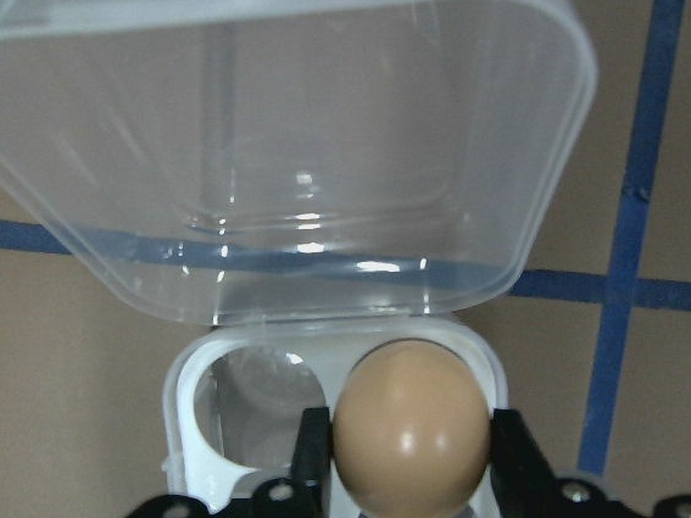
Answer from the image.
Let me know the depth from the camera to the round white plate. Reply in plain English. This photo doesn't show any round white plate.
